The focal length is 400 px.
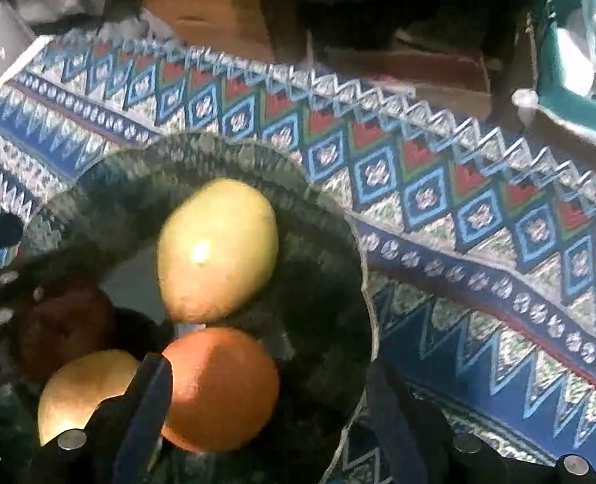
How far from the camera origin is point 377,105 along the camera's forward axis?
257mm

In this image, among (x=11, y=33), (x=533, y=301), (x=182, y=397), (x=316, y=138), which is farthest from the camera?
(x=11, y=33)

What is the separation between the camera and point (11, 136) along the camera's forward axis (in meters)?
0.33

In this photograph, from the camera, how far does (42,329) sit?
18.1 centimetres

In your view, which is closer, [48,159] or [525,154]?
[525,154]

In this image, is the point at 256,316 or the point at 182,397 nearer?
the point at 182,397

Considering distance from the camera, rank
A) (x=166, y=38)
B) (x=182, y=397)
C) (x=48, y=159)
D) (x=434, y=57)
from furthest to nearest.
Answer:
(x=166, y=38), (x=434, y=57), (x=48, y=159), (x=182, y=397)

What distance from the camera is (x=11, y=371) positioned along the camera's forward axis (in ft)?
0.28

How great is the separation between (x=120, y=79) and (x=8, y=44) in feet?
0.93

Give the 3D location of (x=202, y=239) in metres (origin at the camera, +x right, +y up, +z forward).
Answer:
(-0.048, 0.002, 0.195)

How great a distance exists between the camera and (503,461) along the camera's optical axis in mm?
66

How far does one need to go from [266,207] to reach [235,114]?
0.364 feet

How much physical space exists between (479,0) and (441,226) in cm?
39.8

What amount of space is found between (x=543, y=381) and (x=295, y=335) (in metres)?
0.14

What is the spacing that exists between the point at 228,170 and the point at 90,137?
0.17 metres

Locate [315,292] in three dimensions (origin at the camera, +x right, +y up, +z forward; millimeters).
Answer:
(9, -25, 201)

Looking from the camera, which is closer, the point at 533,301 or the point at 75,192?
the point at 533,301

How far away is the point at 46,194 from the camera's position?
0.30 m

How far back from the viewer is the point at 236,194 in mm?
207

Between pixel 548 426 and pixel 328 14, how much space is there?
713 millimetres

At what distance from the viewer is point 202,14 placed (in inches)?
28.17

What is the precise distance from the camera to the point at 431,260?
0.714 ft

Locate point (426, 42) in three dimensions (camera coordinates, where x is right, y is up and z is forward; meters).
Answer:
(0.237, 0.360, 0.629)
